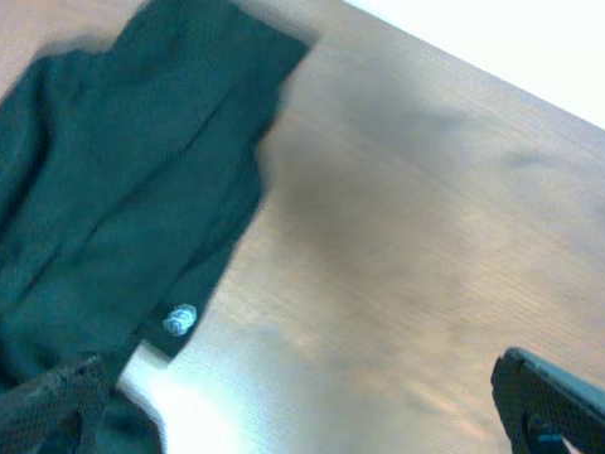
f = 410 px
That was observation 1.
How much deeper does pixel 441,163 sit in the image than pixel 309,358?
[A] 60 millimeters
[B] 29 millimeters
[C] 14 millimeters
A
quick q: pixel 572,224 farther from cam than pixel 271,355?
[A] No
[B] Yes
B
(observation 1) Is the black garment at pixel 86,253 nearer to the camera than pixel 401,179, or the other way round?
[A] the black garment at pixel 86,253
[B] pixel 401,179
A
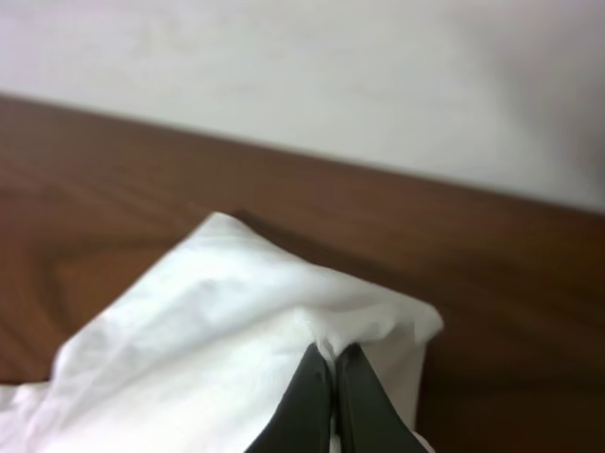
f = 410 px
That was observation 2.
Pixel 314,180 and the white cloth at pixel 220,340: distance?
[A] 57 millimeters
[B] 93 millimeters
B
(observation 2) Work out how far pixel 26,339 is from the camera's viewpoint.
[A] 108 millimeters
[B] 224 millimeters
B
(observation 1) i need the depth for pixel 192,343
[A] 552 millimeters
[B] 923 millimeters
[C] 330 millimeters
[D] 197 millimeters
C
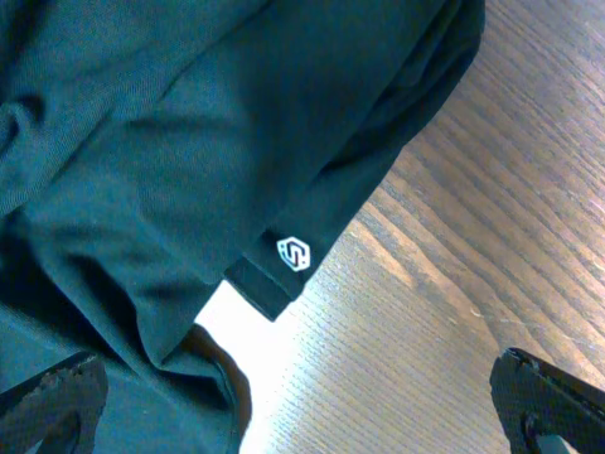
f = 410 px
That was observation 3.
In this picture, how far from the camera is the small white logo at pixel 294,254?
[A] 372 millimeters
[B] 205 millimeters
B
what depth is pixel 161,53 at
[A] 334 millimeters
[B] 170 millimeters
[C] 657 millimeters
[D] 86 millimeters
B
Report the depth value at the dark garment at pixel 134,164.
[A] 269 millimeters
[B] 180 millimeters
B
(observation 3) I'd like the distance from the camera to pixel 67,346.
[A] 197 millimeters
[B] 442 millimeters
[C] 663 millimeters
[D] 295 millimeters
A
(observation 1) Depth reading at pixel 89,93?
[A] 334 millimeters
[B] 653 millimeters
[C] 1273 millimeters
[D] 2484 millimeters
A
